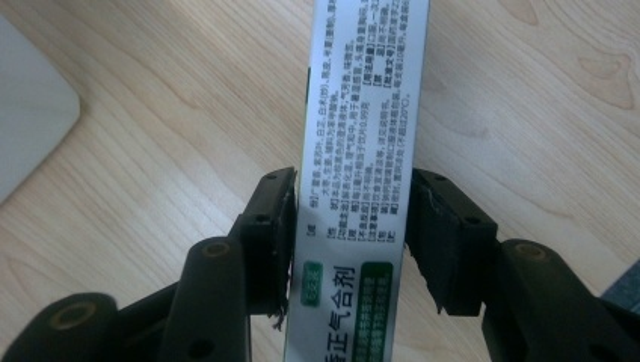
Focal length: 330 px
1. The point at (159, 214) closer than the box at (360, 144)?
no
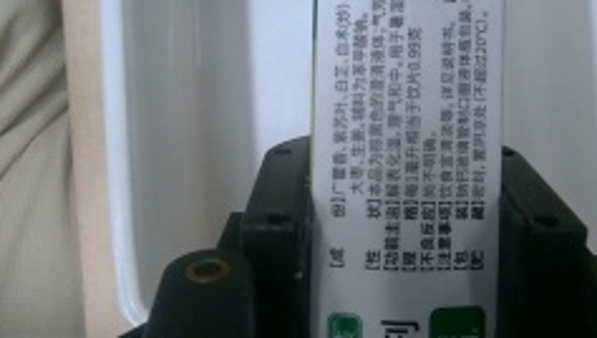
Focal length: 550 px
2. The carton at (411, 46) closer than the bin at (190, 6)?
yes
